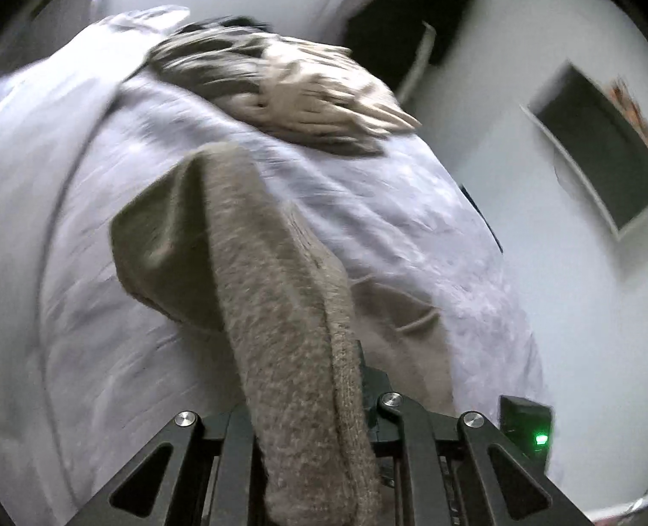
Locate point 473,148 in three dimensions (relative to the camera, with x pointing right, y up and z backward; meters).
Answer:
(0.768, 0.610, -1.117)

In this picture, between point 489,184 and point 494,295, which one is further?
point 489,184

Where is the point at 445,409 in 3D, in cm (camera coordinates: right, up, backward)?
(15.7, -18.7, -27.6)

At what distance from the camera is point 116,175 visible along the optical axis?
258 mm

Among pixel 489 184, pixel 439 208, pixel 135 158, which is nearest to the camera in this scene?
pixel 135 158

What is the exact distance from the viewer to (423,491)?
38 millimetres

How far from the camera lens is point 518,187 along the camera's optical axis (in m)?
0.917

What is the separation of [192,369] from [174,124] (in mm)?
345

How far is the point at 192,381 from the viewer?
195 mm

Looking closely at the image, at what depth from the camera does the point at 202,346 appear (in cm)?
21.4

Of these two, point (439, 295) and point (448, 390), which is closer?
point (448, 390)

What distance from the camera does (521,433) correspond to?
0.111 meters

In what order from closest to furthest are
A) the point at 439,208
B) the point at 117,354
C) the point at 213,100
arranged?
the point at 117,354 < the point at 213,100 < the point at 439,208

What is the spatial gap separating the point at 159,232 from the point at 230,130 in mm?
285

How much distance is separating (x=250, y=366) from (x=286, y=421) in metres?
0.019

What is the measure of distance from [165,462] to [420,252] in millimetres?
410

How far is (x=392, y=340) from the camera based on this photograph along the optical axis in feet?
0.993

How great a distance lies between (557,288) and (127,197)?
128.9 cm

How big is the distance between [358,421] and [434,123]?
1.659m

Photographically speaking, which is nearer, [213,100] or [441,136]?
[213,100]

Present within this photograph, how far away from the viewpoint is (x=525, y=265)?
2.939 ft

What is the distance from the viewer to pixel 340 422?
0.062 m

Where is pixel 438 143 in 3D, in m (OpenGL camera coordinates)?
(0.651, 0.700, -1.311)
